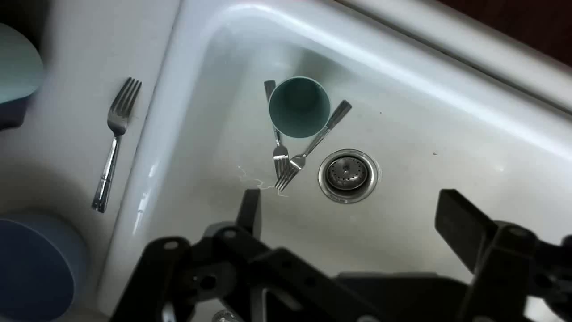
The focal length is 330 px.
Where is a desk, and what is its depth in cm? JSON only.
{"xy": [71, 134], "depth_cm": 44.4}
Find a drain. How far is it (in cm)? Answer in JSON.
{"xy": [346, 174], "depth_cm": 64.8}
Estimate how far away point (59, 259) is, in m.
0.509
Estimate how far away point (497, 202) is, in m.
0.586
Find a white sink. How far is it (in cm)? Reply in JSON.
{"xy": [415, 129], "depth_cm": 59.5}
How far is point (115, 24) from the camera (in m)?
0.391
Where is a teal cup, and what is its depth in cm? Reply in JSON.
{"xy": [299, 107], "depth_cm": 56.1}
